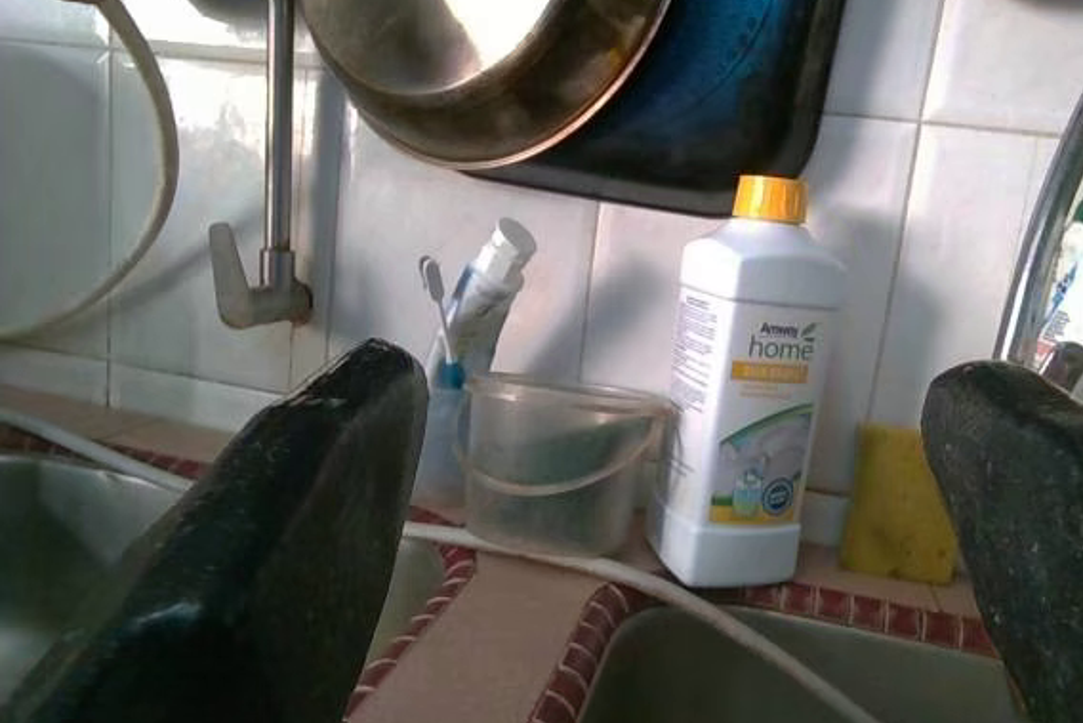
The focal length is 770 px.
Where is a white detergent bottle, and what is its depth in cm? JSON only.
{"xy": [742, 388], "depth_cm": 40.7}
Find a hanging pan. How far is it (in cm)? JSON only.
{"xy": [485, 10], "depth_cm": 42.0}
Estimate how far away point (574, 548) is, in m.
0.42
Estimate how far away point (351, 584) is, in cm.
7.5
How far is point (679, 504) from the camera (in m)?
0.43
